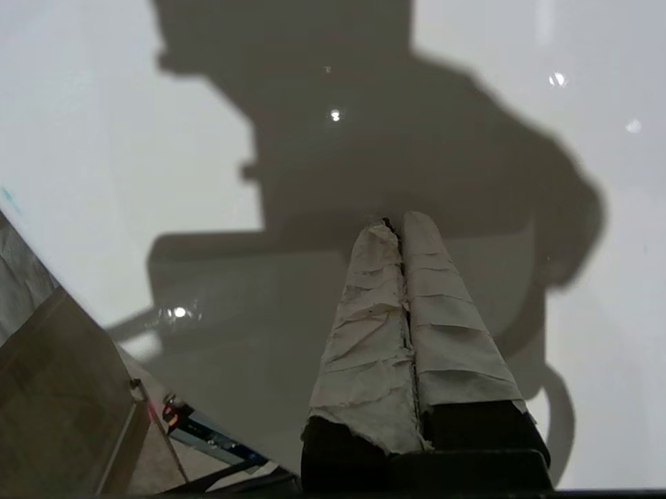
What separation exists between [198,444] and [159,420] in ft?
0.393

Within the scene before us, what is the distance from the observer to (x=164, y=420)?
36.60 inches

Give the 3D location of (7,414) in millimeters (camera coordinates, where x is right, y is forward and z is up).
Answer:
(-405, 572, -206)

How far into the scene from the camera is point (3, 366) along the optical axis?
0.578m

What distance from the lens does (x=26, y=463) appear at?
59.0cm

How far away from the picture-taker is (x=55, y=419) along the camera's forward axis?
65.9 centimetres

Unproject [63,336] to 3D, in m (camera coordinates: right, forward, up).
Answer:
(-0.420, 0.715, -0.136)

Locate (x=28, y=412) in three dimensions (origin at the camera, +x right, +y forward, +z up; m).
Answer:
(-0.404, 0.609, -0.217)

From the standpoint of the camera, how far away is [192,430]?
877 mm

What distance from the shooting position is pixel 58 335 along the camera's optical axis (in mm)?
703

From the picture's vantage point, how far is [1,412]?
0.563 m

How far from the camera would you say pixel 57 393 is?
2.206 ft

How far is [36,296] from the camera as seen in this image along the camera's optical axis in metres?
0.502
